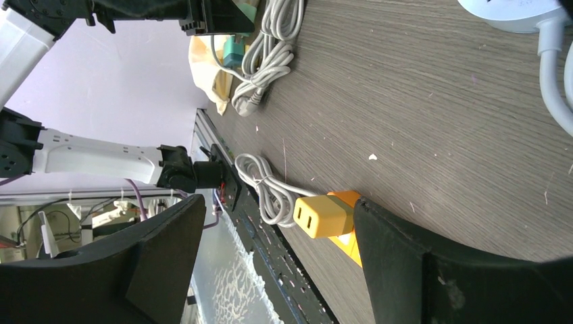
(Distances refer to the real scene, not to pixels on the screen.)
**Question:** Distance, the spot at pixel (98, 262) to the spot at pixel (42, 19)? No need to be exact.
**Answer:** It's about 42 centimeters.

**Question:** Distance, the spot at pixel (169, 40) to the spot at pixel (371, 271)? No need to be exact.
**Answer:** It's about 82 centimeters.

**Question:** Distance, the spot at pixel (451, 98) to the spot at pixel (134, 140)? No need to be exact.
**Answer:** It's about 85 centimeters.

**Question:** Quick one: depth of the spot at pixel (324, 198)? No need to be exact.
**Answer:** 29 centimeters or so.

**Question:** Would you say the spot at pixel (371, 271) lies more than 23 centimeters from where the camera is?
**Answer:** No

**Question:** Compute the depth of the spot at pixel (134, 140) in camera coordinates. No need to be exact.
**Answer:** It's about 86 centimeters away.

